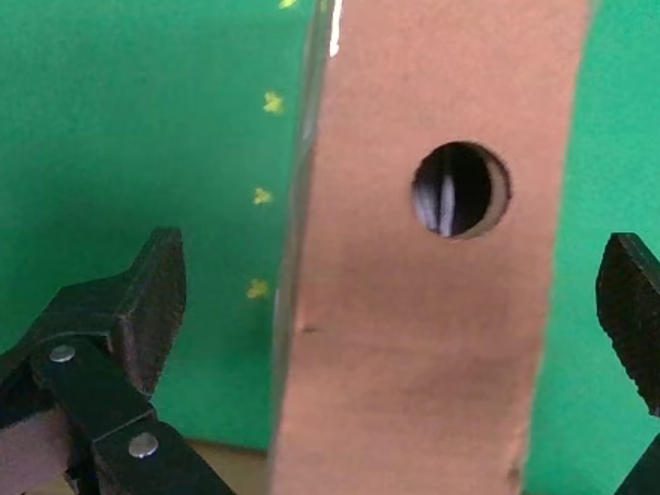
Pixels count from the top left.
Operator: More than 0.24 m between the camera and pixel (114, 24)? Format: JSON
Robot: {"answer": true}
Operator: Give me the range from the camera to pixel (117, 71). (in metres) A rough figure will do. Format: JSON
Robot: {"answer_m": 0.36}
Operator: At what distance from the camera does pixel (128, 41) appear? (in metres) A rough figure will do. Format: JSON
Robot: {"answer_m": 0.36}
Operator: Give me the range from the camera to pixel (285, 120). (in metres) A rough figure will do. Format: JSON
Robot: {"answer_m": 0.36}
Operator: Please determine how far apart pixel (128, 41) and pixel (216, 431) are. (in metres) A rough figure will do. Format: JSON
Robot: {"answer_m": 0.23}
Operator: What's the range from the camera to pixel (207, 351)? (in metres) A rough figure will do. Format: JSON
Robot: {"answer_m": 0.38}
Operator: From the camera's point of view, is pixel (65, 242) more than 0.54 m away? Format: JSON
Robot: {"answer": false}
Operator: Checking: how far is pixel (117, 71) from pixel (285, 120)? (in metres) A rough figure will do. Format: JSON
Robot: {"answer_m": 0.10}
